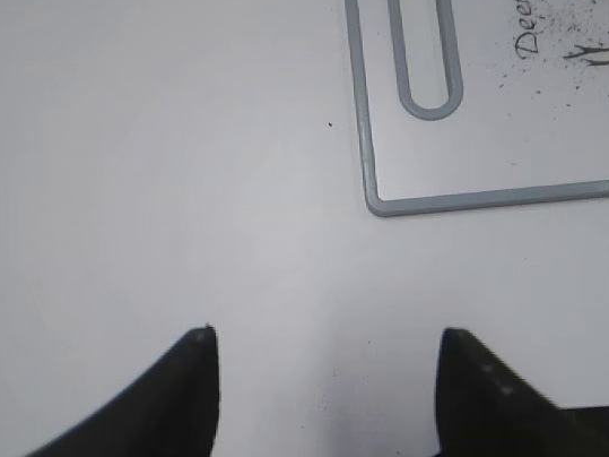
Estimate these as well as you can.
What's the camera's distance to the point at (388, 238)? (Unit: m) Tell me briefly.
Roughly 0.34 m from the viewpoint.
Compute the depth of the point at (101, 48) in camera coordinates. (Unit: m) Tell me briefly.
Roughly 0.38 m from the viewpoint.
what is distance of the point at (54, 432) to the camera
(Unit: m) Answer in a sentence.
The camera is 0.33 m from the point at (54, 432).
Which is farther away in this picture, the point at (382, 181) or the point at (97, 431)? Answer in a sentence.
The point at (382, 181) sits farther back.
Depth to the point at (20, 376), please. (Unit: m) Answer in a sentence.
The depth is 0.34 m.
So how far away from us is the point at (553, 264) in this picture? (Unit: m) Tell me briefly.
Around 0.33 m.
